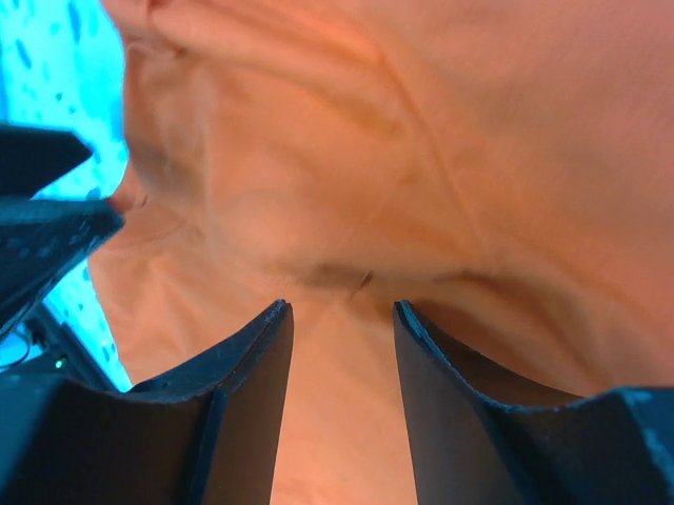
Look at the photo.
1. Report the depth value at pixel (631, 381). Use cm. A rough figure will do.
Roughly 11 cm.
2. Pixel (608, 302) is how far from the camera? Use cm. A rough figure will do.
Maybe 11 cm.
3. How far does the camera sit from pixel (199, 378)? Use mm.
It's roughly 79 mm from the lens.
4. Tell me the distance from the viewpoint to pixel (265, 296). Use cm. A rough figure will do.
It's 20 cm away.
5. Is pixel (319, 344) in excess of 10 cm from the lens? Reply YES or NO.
YES
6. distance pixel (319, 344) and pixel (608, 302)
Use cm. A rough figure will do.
About 12 cm.
